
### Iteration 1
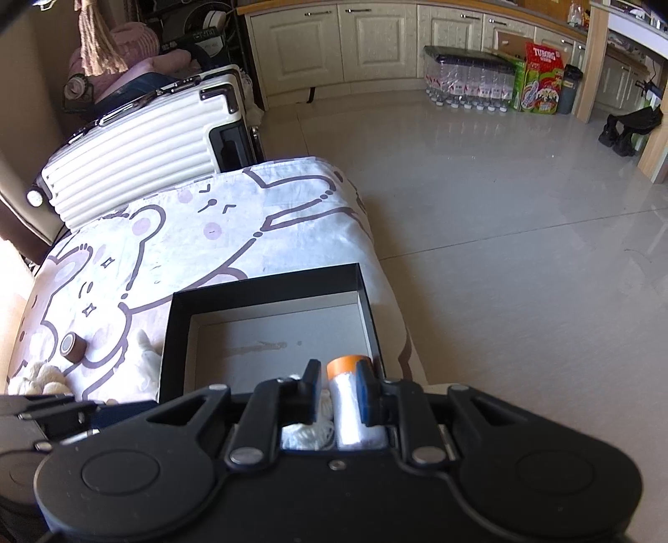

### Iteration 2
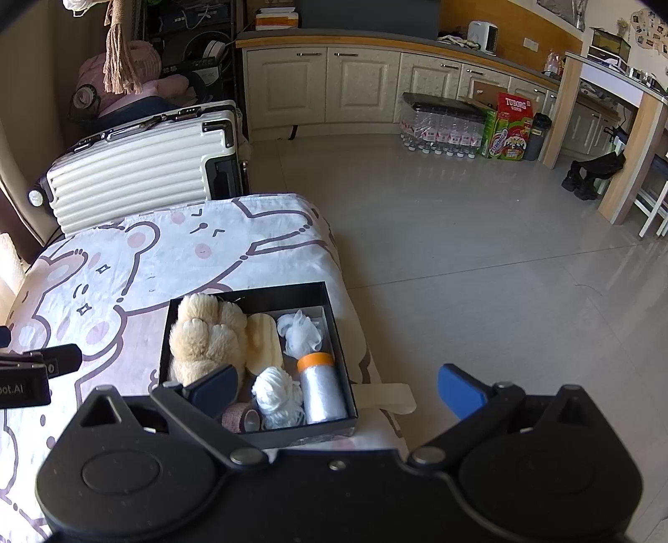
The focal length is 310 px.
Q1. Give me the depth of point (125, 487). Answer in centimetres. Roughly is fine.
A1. Around 4 cm.

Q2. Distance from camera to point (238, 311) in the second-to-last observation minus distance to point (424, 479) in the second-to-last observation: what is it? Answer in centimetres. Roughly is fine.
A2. Around 30 cm.

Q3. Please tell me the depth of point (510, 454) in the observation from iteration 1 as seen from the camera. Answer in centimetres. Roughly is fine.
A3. Around 5 cm.

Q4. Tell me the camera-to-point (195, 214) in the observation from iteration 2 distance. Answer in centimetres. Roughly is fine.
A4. Around 63 cm.

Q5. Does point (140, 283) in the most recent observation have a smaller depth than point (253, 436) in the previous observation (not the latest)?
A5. No.

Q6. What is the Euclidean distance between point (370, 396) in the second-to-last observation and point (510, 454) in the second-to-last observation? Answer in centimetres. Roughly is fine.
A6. Around 6 cm.

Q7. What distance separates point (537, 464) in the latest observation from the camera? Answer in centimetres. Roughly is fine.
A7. Around 5 cm.

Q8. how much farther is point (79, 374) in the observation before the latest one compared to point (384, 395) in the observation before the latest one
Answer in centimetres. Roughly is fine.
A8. Around 18 cm.

